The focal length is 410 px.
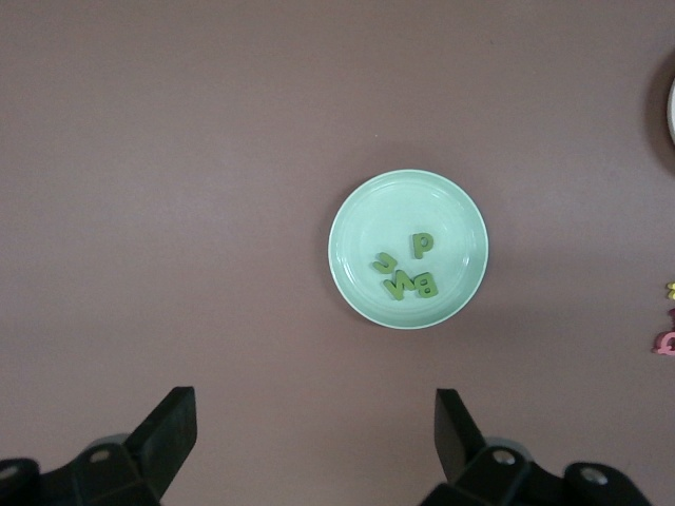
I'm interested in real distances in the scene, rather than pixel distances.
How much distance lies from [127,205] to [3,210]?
159mm

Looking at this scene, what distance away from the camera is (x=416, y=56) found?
1.694ft

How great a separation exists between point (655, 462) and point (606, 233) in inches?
12.93

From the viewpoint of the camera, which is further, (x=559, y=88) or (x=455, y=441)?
(x=559, y=88)

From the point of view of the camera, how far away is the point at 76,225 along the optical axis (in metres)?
0.527

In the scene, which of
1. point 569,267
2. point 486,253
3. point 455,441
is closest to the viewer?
point 455,441

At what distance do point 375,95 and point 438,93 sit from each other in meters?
0.080

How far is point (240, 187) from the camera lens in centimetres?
52.6

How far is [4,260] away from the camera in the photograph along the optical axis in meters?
0.529

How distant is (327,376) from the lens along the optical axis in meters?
0.548

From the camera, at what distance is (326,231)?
20.98 inches

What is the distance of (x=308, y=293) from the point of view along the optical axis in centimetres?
53.9

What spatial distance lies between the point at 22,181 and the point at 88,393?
11.42 inches

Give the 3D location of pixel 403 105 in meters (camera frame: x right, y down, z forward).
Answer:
(0.080, -0.194, 0.521)

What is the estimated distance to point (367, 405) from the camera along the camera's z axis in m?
0.552

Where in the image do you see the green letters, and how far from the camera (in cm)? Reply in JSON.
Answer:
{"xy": [397, 287], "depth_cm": 52.9}

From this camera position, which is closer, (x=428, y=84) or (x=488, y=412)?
(x=428, y=84)

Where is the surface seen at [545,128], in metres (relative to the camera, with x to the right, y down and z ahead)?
(0.266, -0.168, 0.526)
